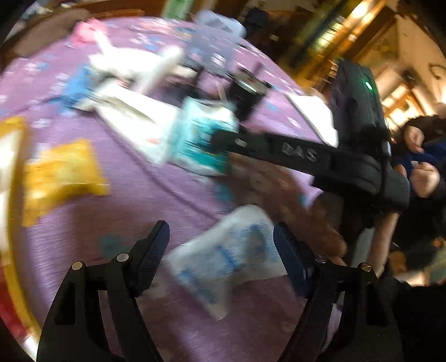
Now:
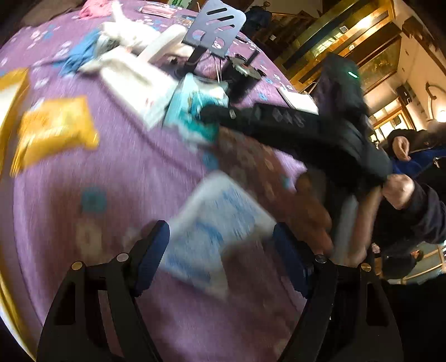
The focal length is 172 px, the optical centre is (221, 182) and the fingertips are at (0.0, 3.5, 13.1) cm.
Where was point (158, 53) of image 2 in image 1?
[156, 80]
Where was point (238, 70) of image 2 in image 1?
[243, 86]
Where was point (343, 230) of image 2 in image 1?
[359, 255]
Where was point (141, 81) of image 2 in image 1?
[141, 117]
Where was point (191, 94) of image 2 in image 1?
[194, 123]
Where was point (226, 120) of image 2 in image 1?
[236, 147]
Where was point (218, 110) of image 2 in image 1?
[226, 138]
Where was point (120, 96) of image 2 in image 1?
[121, 134]
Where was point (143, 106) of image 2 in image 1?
[146, 143]
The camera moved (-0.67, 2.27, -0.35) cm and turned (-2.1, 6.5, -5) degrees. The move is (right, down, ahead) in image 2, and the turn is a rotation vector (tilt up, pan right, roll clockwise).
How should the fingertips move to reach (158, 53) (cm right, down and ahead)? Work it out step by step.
Match in image 1: (156, 80)
Lens distortion: too large to triangulate
Estimated depth ~ 13.5 cm
Right of the camera ~ -6.6 cm
Down from the camera ~ -13.6 cm
Offset = (right, down, depth) - fingertips = (-6.6, -13.6, 13.5) - (0.0, 3.5, 13.1) = (-6.6, -17.1, 0.4) cm
Between the fingers? no
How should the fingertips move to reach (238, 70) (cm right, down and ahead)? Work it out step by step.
Match in image 1: (243, 86)
Lens distortion: too large to triangulate
Estimated depth ~ 18.2 cm
Right of the camera ~ 2.2 cm
Down from the camera ~ -14.1 cm
Offset = (right, down, depth) - fingertips = (2.2, -14.1, 18.2) - (0.0, 3.5, 13.1) = (2.2, -17.6, 5.1) cm
Between the fingers? no
